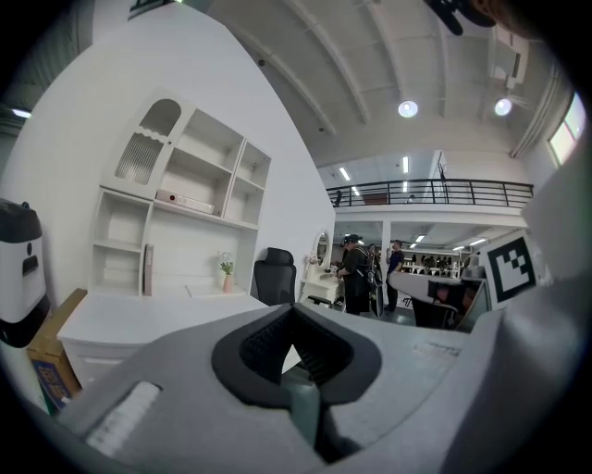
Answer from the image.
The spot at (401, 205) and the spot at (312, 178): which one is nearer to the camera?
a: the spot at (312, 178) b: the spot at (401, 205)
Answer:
a
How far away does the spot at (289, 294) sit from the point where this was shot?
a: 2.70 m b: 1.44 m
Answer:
b
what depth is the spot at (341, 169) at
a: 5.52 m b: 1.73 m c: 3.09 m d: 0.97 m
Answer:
a
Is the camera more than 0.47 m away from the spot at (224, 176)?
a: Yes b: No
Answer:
a
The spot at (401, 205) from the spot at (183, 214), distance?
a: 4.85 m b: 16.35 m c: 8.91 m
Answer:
a
